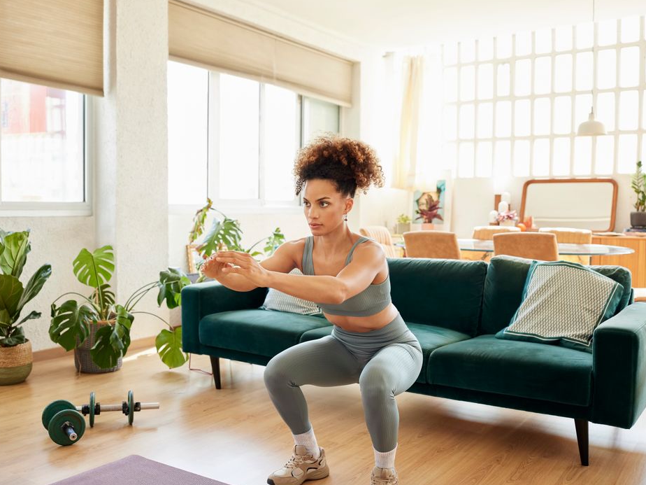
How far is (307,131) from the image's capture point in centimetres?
701

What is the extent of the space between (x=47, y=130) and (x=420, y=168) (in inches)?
179

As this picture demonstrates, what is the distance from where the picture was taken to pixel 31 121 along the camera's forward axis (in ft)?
14.6

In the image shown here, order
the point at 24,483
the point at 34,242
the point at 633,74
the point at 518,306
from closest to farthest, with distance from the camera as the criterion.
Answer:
the point at 24,483 → the point at 518,306 → the point at 34,242 → the point at 633,74

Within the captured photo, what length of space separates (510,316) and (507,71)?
473cm

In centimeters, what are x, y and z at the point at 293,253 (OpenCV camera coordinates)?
(-11, 4, 253)

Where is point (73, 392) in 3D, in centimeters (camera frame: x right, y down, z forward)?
(-143, 86, 371)

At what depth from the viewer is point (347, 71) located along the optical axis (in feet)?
23.9

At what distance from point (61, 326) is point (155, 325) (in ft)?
4.05

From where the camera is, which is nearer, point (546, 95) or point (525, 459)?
point (525, 459)

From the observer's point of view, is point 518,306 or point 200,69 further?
point 200,69

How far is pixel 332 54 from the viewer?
275 inches

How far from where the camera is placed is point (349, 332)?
246 centimetres

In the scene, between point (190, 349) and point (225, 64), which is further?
point (225, 64)

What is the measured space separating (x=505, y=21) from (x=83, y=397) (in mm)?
5205

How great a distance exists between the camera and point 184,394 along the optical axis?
3.66 m

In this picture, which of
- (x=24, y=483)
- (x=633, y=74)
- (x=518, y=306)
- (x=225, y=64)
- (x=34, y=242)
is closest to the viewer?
(x=24, y=483)

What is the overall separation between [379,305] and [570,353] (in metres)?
1.02

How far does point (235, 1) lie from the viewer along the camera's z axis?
18.5ft

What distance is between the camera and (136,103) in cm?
478

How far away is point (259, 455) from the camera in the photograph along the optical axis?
9.03 feet

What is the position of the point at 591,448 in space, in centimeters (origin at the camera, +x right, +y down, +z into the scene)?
(120, 91, 293)

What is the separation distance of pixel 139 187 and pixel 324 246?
9.08 feet
